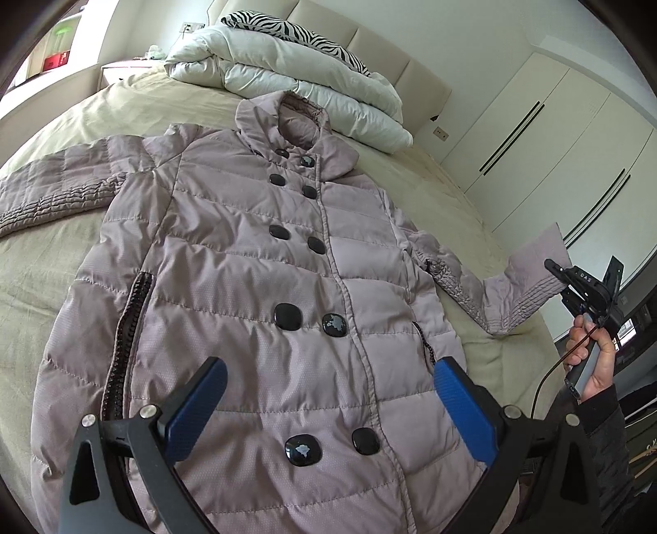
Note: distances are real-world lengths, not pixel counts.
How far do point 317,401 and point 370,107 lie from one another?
987 mm

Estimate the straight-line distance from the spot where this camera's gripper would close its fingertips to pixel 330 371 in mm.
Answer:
70

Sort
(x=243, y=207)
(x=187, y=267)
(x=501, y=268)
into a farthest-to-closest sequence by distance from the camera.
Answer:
(x=501, y=268)
(x=243, y=207)
(x=187, y=267)

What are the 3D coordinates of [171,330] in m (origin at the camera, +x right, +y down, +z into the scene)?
(-0.108, 0.033, 0.147)

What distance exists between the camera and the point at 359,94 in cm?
73.7

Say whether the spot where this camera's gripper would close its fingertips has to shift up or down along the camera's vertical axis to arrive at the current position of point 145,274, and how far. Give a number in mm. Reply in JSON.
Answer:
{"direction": "up", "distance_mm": 41}

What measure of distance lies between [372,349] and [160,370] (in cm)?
17.1

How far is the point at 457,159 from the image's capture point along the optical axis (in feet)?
6.270

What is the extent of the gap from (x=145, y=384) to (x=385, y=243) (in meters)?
0.291

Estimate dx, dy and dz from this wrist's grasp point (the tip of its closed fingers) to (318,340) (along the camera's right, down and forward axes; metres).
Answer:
(-0.007, 0.013, 0.073)

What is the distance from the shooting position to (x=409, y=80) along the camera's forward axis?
1.332 meters

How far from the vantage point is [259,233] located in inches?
9.93

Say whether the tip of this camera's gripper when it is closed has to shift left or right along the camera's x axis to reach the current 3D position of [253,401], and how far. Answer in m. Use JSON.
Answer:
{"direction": "left", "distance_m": 0.051}

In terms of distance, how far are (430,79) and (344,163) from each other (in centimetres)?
177.3

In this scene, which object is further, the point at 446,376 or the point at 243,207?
the point at 243,207

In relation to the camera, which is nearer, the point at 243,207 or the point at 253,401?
the point at 253,401

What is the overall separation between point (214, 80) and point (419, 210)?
0.820 metres

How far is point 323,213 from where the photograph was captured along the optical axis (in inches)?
13.45

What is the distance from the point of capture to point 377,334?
0.735ft

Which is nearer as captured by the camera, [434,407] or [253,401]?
[253,401]

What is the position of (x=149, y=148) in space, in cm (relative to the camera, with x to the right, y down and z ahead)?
(-25.2, -18.7, 25.1)

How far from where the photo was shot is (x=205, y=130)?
0.338 m

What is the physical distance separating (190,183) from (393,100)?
893 mm

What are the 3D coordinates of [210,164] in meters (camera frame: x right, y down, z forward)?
(-0.159, -0.159, 0.288)

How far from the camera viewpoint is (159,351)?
0.442ft

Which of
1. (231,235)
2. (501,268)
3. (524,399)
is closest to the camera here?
(231,235)

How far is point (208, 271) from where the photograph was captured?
0.192 m
